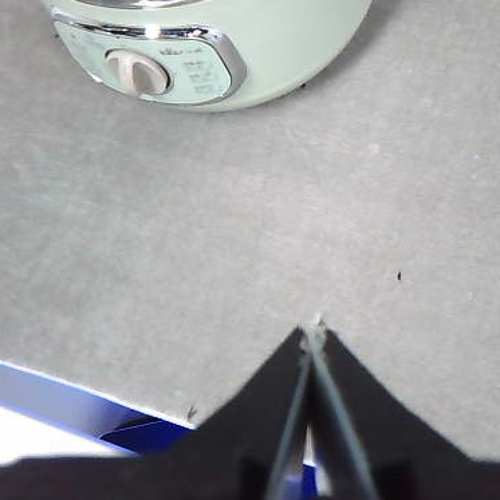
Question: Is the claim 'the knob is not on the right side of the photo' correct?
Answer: yes

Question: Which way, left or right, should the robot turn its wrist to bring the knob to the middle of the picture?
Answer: left

